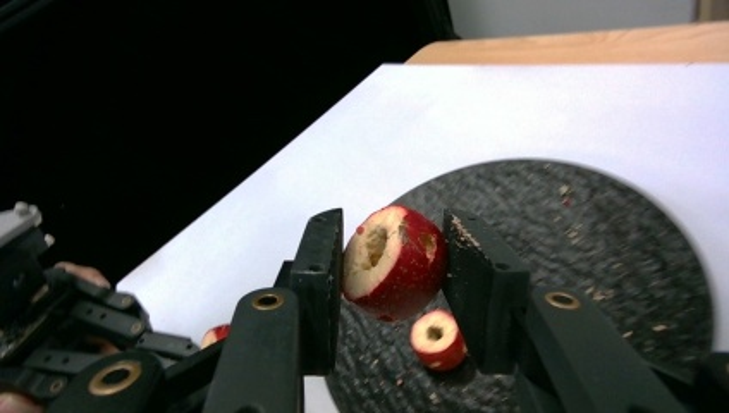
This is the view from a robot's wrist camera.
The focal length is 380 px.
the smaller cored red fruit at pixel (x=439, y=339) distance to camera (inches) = 7.7
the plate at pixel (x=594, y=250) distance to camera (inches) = 8.0
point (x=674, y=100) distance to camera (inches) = 10.5
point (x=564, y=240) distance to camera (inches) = 8.6
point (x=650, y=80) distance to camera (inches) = 11.5
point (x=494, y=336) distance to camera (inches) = 3.0
